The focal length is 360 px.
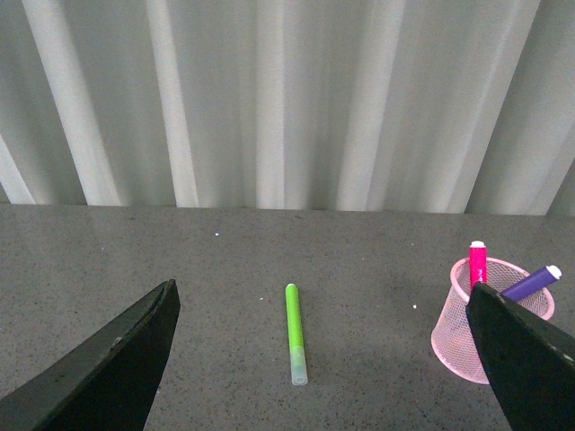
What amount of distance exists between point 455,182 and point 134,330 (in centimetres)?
64.2

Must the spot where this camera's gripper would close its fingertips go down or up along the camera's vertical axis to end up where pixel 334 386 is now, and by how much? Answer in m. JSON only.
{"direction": "down", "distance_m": 0.145}

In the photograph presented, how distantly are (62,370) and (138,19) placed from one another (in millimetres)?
569

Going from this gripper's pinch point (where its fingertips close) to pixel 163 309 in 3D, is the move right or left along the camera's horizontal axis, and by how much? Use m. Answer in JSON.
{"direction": "left", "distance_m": 0.039}

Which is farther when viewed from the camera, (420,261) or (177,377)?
(420,261)

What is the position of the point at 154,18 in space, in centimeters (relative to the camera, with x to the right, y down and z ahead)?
(-17.4, -26.6, 46.8)

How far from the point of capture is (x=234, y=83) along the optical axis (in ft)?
1.878

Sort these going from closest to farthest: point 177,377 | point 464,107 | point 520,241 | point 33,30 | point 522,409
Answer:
point 522,409, point 177,377, point 33,30, point 464,107, point 520,241

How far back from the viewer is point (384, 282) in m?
0.495

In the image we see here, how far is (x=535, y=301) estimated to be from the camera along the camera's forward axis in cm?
34.8

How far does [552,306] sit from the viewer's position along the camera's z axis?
32.8 centimetres

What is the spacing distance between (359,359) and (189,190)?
1.313 feet

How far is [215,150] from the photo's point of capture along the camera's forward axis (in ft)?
1.994

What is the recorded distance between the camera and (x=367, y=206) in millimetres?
652

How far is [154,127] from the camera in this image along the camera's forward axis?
0.606m

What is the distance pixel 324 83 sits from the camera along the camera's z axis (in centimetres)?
56.3

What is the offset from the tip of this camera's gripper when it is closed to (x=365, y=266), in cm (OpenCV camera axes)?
(10.5, 4.5, 42.2)

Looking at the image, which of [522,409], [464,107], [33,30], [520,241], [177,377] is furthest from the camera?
[520,241]

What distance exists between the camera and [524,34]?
0.495 metres

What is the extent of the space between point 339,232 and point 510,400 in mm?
515

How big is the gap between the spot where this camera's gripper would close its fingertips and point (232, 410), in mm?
284

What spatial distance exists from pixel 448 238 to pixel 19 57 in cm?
72.8

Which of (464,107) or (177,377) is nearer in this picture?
(177,377)

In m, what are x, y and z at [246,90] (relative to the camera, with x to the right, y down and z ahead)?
(-0.065, -0.210, 0.577)

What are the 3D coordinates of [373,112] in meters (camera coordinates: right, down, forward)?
(0.131, -0.164, 0.544)

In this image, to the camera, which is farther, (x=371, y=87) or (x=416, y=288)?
(x=371, y=87)

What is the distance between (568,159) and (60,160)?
88.2 cm
